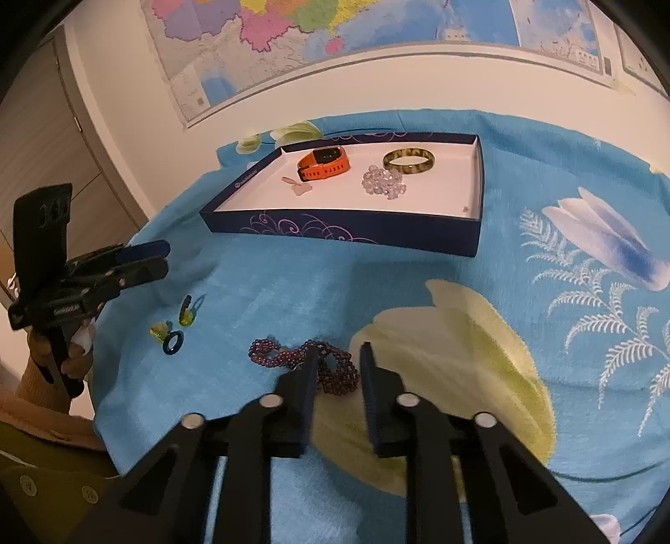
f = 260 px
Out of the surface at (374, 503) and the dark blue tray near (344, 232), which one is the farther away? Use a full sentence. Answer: Given the surface at (374, 503) and the dark blue tray near (344, 232), the farther one from the lens is the dark blue tray near (344, 232).
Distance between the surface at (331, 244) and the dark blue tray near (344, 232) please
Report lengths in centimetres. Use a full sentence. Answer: The estimated distance from the dark blue tray near (344, 232) to the surface at (331, 244) is 1.6 centimetres.
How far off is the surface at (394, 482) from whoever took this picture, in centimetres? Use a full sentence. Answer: The surface at (394, 482) sits 8.8 centimetres from the camera.
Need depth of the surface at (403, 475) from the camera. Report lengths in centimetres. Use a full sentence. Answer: The surface at (403, 475) appears at a camera distance of 9.0 centimetres.
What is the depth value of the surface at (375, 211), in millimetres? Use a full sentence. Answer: The camera is separated from the surface at (375, 211) by 166 millimetres.
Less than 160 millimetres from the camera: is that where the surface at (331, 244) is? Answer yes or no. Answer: no
